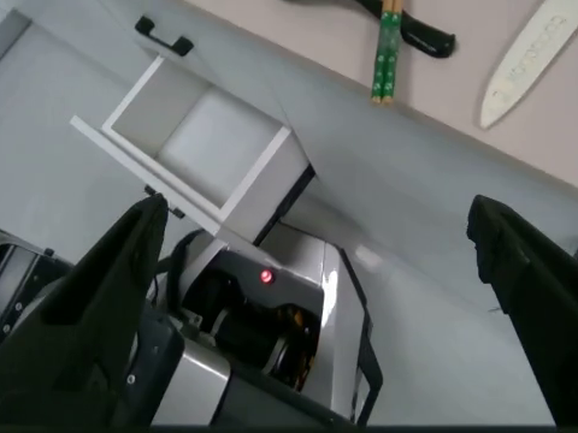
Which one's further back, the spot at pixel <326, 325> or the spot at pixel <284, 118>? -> the spot at pixel <326, 325>
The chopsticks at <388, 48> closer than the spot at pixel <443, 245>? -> yes
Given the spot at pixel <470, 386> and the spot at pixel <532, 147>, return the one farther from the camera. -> the spot at pixel <470, 386>
